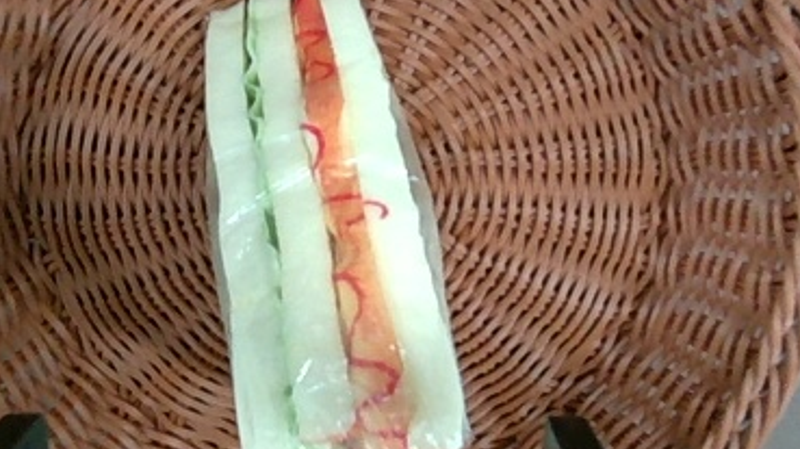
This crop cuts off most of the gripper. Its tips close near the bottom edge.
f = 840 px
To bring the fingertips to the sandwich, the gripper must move 0.2 cm right, 2.3 cm up and 4.1 cm forward.
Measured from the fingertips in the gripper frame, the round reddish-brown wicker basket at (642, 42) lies 10.4 cm right, 7.2 cm up and 12.5 cm forward.
